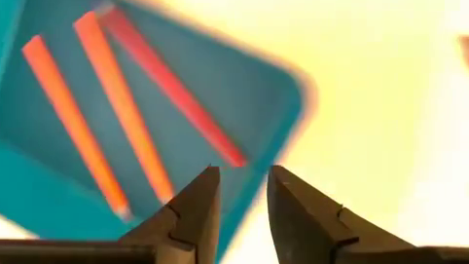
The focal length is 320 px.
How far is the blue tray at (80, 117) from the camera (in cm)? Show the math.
Actual size ~ 19.1 cm
Endpoints: (29, 230), (133, 1)
Size in pixels = sqrt((133 - 29)**2 + (230 - 1)**2) = 252 px
Depth = focal length * actual size / size in pixels = 320 * 19.1 / 252 = 24.3 cm
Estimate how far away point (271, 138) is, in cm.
25.1
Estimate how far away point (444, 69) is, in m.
0.22
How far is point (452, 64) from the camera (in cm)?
21.8
